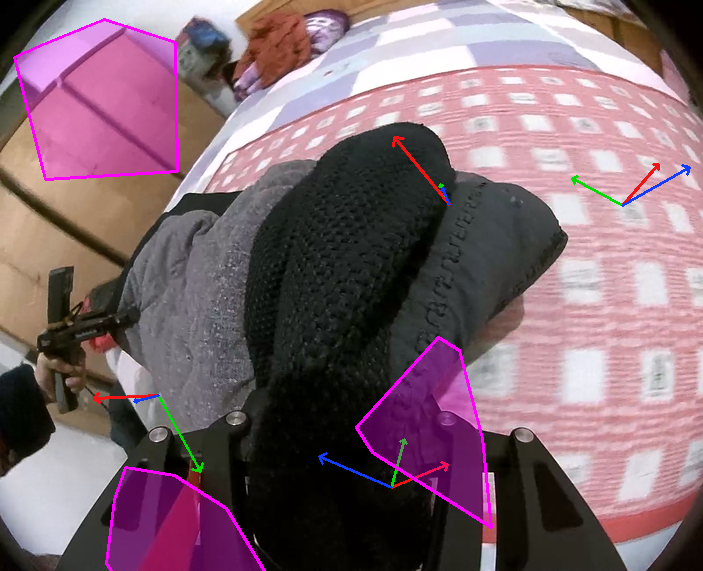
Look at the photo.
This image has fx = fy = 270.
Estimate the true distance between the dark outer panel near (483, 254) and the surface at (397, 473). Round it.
3 in
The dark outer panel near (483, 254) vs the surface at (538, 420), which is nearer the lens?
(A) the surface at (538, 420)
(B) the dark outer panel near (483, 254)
(B)
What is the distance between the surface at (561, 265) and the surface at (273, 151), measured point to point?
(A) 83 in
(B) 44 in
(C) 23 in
(C)
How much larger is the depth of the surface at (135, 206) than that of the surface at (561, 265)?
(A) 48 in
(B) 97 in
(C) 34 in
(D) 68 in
(A)
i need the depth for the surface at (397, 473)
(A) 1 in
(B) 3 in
(B)
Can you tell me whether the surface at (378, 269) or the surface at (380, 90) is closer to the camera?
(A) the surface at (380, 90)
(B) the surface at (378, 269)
(B)
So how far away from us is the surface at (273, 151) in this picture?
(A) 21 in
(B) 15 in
(A)
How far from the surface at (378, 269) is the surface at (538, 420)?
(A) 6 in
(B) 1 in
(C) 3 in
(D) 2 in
(A)
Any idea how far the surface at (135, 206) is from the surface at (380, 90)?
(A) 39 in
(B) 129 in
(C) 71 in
(C)
